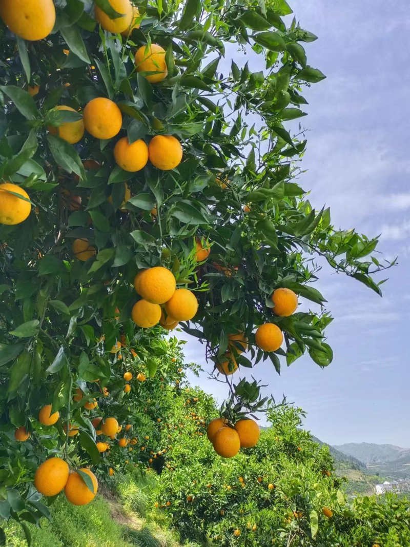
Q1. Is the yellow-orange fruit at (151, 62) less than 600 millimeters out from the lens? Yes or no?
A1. No.

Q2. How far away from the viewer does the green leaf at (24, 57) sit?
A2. I'd say 1008 millimeters.

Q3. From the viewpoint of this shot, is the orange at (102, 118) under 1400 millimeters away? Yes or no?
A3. Yes.

